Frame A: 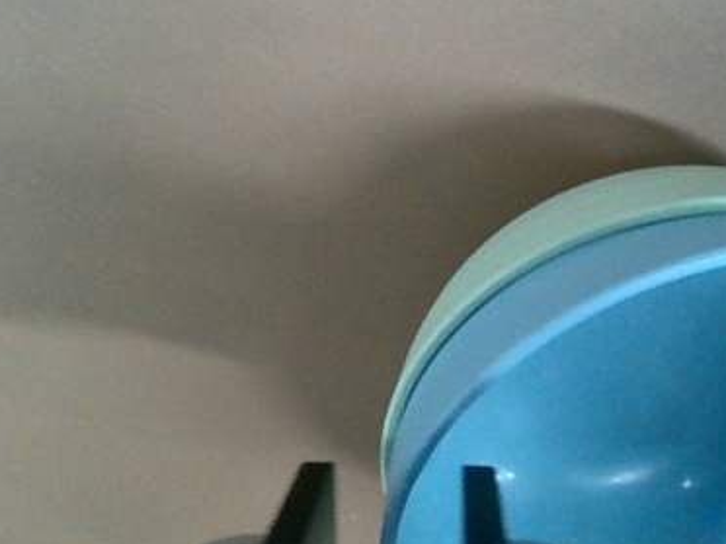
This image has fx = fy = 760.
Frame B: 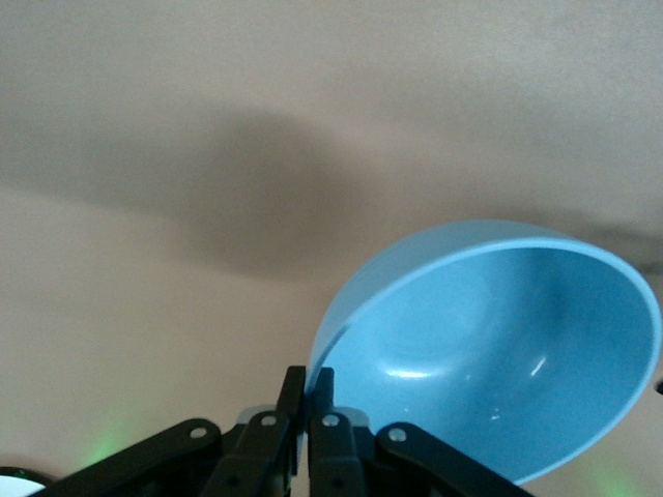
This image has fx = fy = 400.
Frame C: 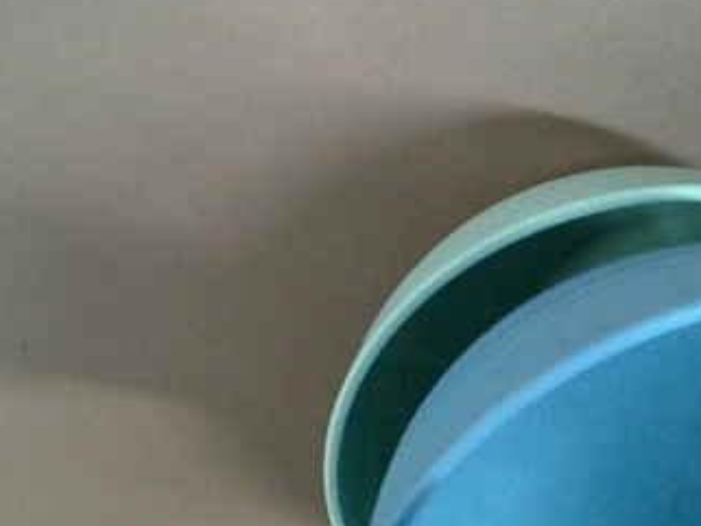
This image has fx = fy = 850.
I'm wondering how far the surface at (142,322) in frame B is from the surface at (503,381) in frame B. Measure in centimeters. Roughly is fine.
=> 32 cm
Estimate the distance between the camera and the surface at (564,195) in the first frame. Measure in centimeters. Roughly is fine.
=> 17 cm
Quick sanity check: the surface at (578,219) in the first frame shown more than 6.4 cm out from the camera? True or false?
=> True
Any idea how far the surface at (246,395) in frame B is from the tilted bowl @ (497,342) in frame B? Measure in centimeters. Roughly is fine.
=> 32 cm
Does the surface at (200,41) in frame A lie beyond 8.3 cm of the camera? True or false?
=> True
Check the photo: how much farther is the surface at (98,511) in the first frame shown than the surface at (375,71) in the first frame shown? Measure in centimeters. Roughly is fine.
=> 9 cm
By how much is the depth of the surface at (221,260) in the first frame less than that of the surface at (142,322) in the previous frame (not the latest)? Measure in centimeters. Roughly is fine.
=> 17 cm
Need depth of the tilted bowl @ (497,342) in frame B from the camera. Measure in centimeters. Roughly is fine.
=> 19 cm
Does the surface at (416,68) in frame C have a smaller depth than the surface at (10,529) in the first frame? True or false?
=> True
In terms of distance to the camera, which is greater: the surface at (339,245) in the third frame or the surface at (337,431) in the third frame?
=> The surface at (339,245) in the third frame
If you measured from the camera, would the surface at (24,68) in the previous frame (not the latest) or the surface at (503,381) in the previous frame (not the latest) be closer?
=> The surface at (503,381) in the previous frame (not the latest)
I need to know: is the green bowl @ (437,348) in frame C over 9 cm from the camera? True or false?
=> True
